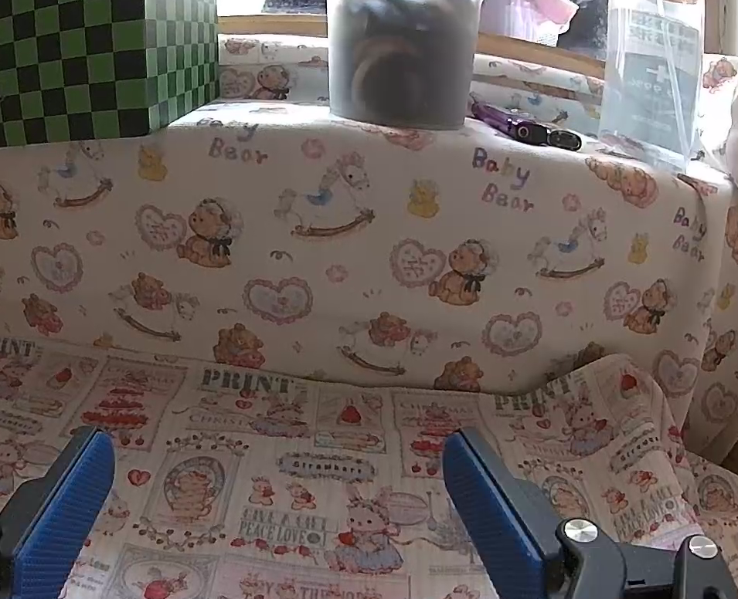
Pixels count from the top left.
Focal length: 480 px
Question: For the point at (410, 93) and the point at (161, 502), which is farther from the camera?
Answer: The point at (410, 93) is further away.

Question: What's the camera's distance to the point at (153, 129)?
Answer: Somewhere near 18.3 cm.

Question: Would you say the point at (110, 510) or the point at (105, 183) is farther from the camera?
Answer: The point at (105, 183) is farther.

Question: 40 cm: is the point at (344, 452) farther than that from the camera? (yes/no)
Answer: no

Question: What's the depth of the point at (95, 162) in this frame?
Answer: Roughly 20.3 cm.

